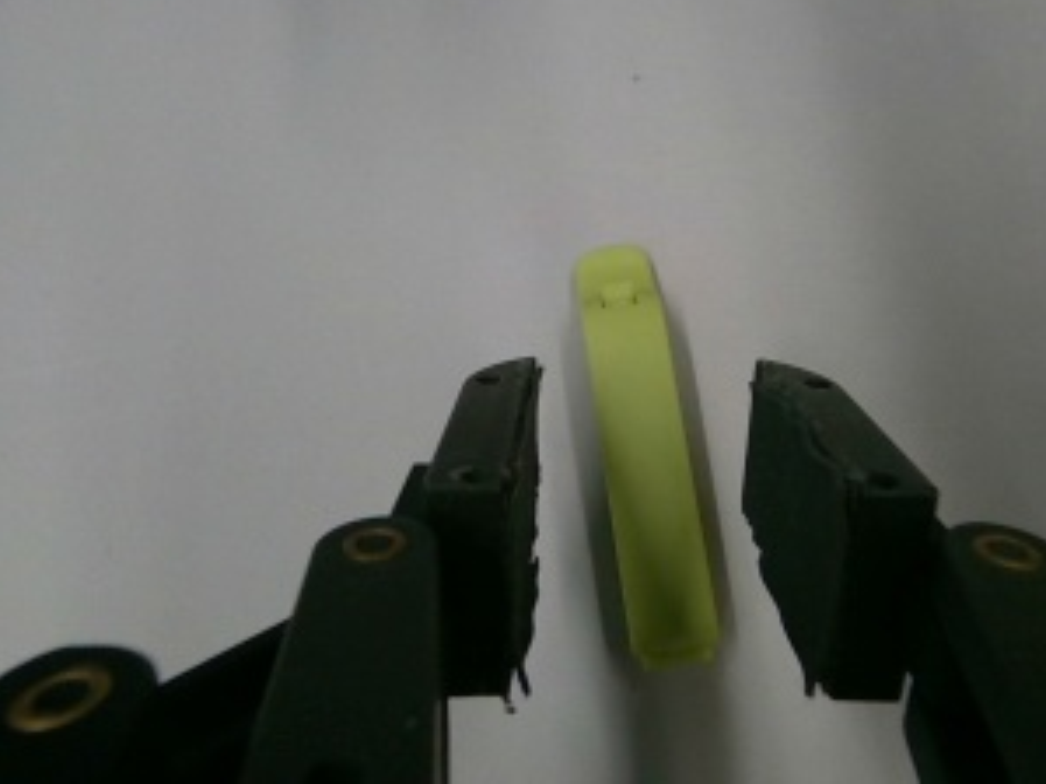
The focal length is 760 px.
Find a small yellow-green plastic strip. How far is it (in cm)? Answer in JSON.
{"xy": [641, 470], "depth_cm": 11.6}
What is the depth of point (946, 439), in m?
0.13
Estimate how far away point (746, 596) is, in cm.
12.1
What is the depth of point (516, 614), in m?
0.07
